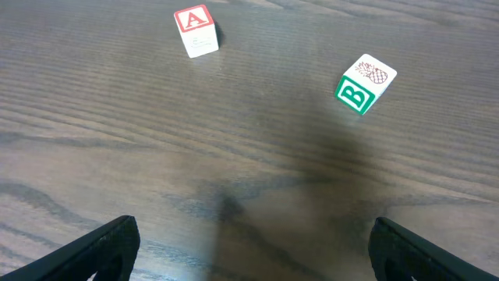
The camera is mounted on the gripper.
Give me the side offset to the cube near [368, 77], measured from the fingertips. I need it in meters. It comes to 0.089 m to the right.
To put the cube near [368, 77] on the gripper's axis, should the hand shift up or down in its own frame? The gripper should go up.
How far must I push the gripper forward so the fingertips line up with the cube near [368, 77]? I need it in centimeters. 12.3 cm from the fingertips.
